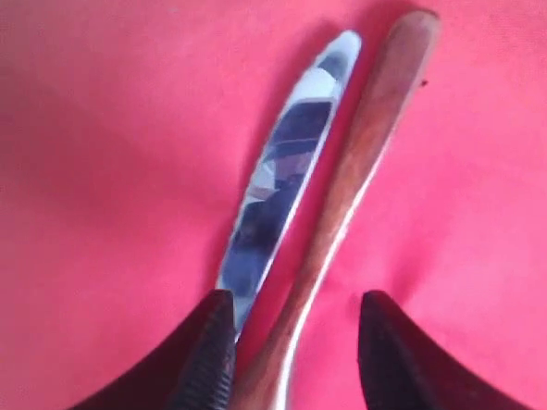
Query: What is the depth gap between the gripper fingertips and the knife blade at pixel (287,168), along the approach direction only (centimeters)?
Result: 3.4 centimeters
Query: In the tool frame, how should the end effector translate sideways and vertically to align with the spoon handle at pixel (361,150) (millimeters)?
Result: right: 19 millimeters, then up: 38 millimeters
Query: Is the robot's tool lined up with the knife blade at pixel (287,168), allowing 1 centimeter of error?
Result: no
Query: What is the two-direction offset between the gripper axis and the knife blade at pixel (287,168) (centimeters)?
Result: left: 0.3 centimeters, then up: 3.2 centimeters
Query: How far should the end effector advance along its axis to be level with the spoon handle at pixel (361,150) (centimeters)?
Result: 3.4 centimeters
